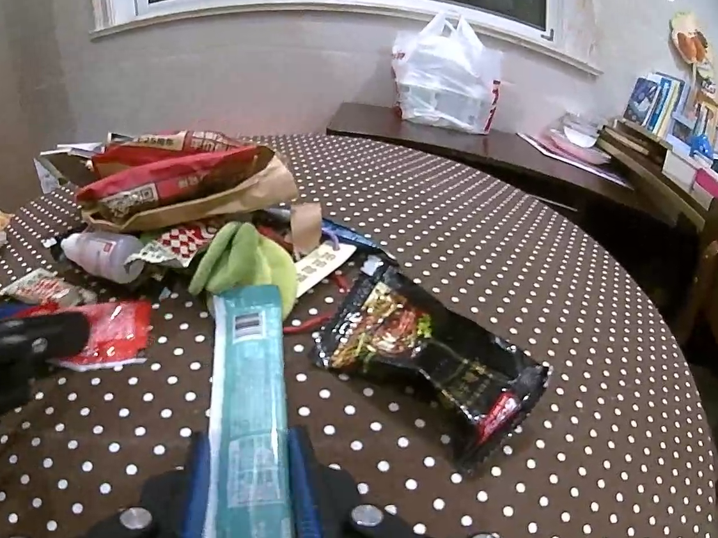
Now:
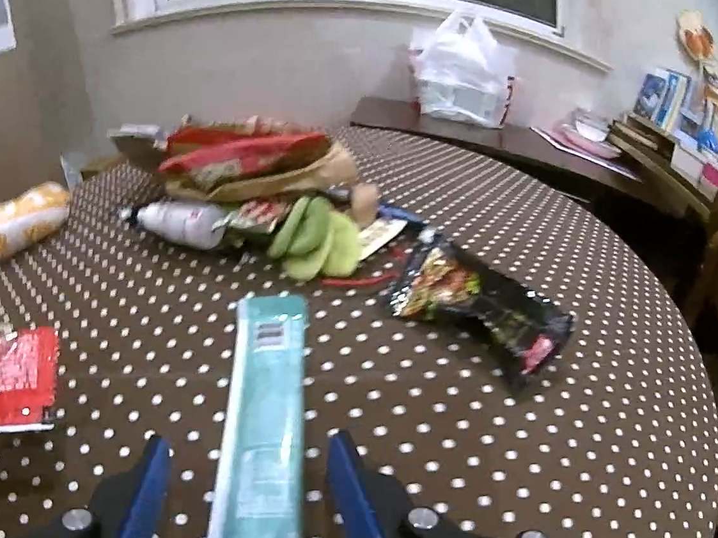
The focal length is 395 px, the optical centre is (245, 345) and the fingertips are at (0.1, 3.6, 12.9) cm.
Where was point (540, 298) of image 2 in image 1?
[508, 345]
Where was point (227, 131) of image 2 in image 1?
[155, 148]
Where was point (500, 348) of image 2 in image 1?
[450, 413]
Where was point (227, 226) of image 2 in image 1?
[143, 259]
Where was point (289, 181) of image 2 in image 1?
[215, 205]
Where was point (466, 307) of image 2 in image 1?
[411, 359]
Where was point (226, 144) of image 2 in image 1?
[149, 163]
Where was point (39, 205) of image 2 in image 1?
out of view
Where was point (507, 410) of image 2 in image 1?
[455, 486]
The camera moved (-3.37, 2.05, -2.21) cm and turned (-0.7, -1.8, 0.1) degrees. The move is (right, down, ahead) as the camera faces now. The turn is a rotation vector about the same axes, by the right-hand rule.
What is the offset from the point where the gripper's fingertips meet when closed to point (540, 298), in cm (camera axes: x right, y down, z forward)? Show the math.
In image 1: (508, 345)
Lens distortion: too large to triangulate
Estimated depth ≈ 14.7 cm
Right of the camera ≈ 13.9 cm
Down from the camera ≈ -2.2 cm
From the fingertips = (right, down, depth) - fingertips = (13.9, -2.2, 14.7) - (0.1, 3.6, 12.9) = (13.8, -5.8, 1.8) cm
Is that point where the fingertips would close? no
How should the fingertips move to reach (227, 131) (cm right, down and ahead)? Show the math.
In image 1: (155, 148)
Lens distortion: too large to triangulate
Estimated depth ≈ 21.7 cm
Right of the camera ≈ -1.1 cm
Down from the camera ≈ -13.2 cm
From the fingertips = (right, down, depth) - fingertips = (-1.1, -13.2, 21.7) - (0.1, 3.6, 12.9) = (-1.2, -16.8, 8.8) cm
Is that point where the fingertips would close? no
